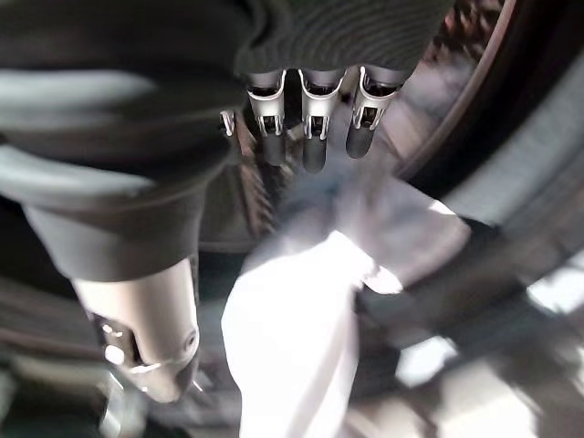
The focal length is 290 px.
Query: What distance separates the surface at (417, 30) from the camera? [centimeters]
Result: 6.9cm
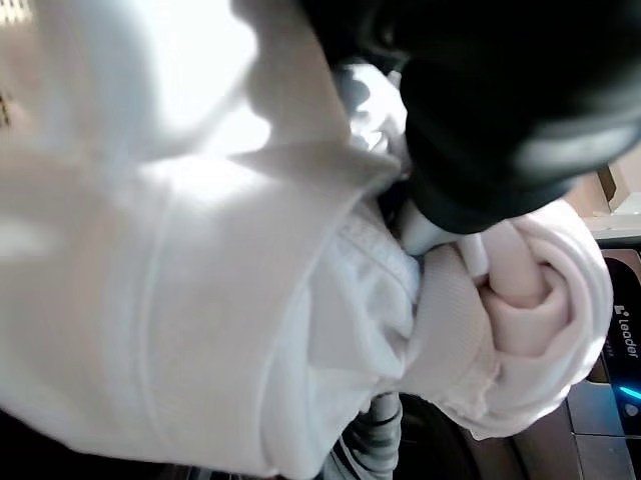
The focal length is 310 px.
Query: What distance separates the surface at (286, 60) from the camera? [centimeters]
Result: 7.7cm
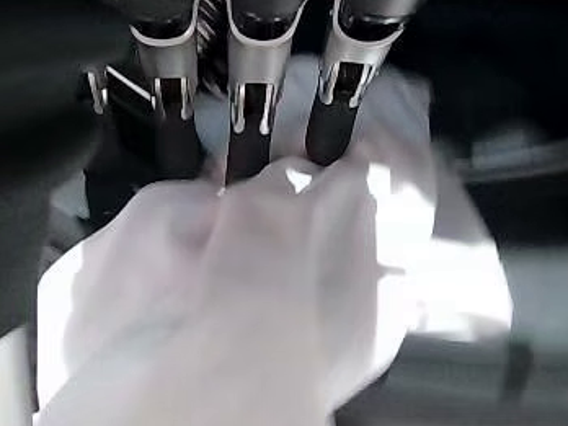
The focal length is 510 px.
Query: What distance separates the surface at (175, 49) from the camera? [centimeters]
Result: 12.6cm
